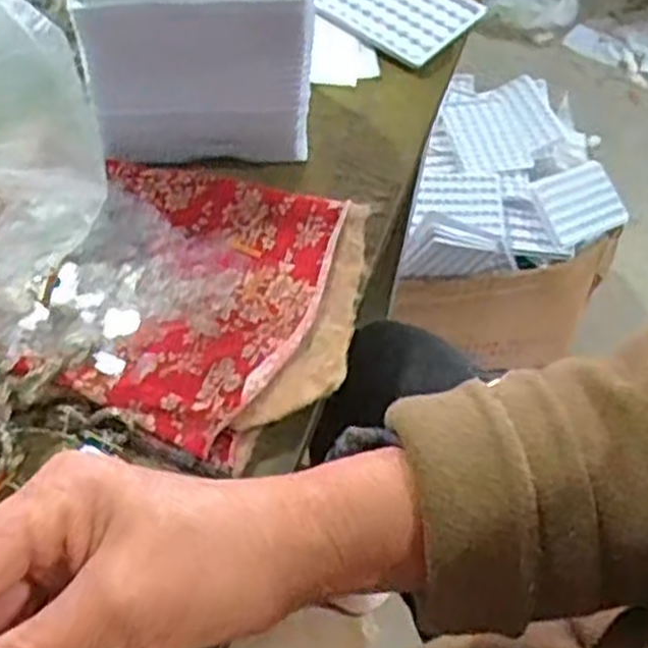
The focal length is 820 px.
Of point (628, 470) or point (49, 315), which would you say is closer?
point (628, 470)

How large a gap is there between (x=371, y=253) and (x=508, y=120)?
67.0cm

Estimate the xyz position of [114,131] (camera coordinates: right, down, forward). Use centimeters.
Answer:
(-12.8, -11.7, 49.3)

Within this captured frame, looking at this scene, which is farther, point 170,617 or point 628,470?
point 628,470

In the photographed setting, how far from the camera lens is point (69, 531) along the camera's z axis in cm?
25.2

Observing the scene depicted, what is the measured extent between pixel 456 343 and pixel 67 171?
2.603 ft

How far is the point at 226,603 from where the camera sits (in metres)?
0.254

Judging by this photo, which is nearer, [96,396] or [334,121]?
[96,396]

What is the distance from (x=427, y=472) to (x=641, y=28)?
1789 mm

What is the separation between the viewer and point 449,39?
0.599 m

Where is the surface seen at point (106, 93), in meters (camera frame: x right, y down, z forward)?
(-0.126, -0.134, 0.468)

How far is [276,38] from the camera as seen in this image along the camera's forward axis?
1.456ft

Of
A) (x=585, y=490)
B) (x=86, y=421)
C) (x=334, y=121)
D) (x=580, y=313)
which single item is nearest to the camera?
(x=585, y=490)

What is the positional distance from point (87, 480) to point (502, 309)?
0.876 meters

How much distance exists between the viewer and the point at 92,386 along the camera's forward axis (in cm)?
41.2

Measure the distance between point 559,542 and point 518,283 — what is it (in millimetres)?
765

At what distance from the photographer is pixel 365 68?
57.4 centimetres

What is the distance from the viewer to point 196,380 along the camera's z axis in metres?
0.423

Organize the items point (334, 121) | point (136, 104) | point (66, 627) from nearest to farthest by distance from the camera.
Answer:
point (66, 627)
point (136, 104)
point (334, 121)

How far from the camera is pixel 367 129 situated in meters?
0.547

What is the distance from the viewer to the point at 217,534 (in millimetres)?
258

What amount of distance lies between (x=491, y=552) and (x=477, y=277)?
751mm

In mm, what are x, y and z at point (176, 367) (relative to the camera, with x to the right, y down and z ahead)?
(-76, 22, 425)
